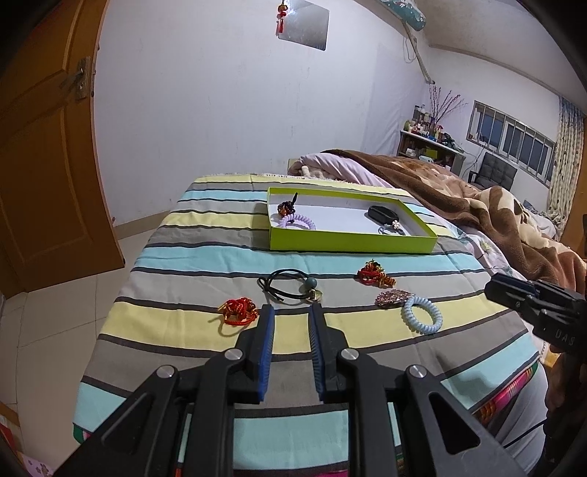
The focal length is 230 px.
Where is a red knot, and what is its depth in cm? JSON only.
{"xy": [237, 311], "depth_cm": 20.2}
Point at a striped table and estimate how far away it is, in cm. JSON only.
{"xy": [206, 264], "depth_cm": 26.1}
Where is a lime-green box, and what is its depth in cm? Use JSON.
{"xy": [352, 244], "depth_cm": 30.5}
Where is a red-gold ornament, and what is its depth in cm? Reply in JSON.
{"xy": [374, 273], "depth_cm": 26.5}
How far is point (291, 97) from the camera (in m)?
1.240
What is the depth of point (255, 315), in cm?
21.0
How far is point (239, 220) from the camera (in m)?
0.353
